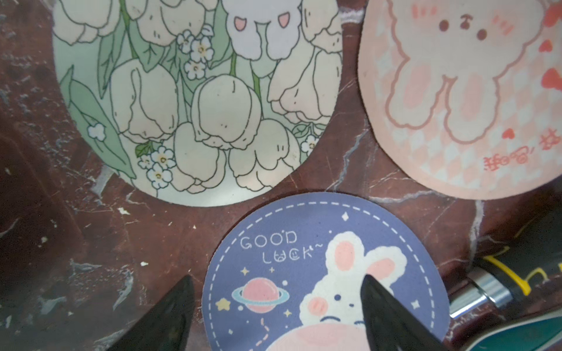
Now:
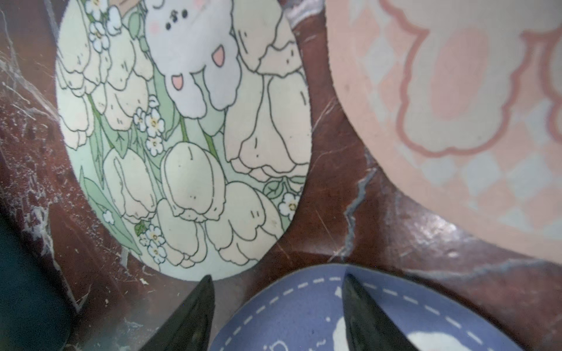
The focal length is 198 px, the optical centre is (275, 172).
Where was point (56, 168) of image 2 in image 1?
[14, 58]
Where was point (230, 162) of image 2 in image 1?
[270, 103]
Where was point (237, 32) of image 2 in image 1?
[303, 9]
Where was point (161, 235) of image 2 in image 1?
[172, 158]
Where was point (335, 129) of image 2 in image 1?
[350, 99]
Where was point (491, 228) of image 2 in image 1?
[416, 171]
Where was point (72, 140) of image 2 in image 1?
[68, 32]
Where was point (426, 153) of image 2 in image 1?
[396, 124]
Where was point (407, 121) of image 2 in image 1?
[390, 103]
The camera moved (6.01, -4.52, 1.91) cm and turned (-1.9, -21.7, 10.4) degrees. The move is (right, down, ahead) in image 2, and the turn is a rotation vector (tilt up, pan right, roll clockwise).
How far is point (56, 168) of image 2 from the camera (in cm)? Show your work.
Same point in image 1: (14, 58)
Lens distortion: small, but non-square pixels can throw off triangulation
Estimated depth ≈ 16.4 cm
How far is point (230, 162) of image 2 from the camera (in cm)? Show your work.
Same point in image 1: (270, 103)
Lens distortion: small
Without the rotation = (270, 103) rotated by (1.9, 21.7, -10.4) degrees = (334, 87)
Shift in x = 334 - 230 = 104 px
Pixels from centre = 334 - 275 = 59 px
Depth = (focal length * move right - pixels from centre * move ahead) / shift = (198 * 6.01 - 59 * 1.91) / 104 = (1189.98 - 112.69) / 104 = 1077.29 / 104 = 10.4 cm
